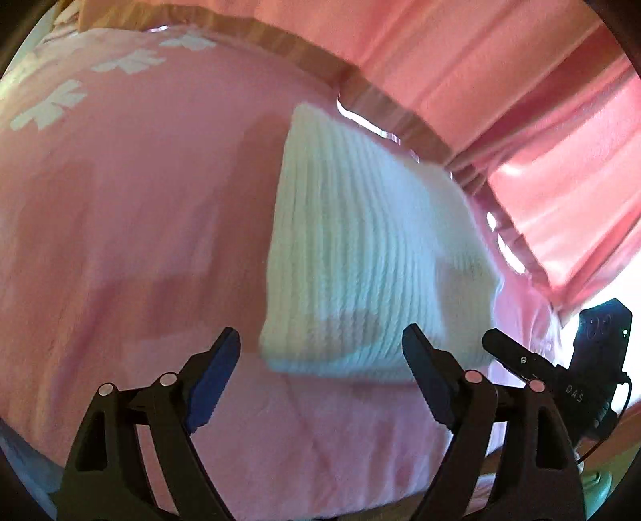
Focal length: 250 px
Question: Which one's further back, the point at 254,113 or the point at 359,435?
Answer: The more distant is the point at 254,113.

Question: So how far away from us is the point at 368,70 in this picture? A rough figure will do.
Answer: 13 in, roughly.

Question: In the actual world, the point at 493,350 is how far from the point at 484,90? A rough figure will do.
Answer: I'd say 18 in.

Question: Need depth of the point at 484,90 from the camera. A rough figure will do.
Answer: It's 12 in away.

